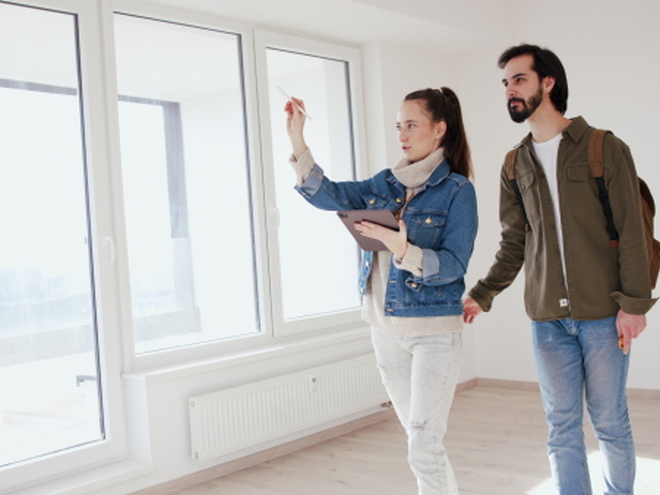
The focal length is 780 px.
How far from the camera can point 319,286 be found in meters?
4.58

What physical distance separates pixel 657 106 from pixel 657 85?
12 cm

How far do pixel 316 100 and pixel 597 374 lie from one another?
300 centimetres

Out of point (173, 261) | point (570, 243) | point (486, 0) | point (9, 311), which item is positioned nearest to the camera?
point (570, 243)

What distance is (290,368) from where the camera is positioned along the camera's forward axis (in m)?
4.09

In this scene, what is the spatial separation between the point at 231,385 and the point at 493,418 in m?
1.61

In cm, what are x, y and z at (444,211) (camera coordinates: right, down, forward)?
(32, -10, 218)

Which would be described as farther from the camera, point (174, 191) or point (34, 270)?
point (174, 191)

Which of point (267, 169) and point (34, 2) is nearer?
point (34, 2)

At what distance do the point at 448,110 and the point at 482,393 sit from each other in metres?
3.35

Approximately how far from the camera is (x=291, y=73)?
14.8ft

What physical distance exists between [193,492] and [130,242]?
1.17 m

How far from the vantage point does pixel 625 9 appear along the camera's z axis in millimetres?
4747

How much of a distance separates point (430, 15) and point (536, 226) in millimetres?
2625

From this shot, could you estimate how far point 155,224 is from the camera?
373 centimetres

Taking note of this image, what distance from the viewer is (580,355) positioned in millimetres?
2153

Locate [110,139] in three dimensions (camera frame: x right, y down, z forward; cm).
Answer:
(-98, -48, 349)

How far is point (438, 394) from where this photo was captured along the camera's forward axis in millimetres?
2101

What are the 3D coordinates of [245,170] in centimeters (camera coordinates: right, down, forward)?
(-46, -41, 419)

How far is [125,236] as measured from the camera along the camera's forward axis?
352cm

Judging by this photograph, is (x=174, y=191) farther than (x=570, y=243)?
Yes

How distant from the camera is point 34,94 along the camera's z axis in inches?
128

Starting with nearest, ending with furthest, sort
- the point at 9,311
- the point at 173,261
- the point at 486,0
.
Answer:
the point at 9,311 < the point at 173,261 < the point at 486,0
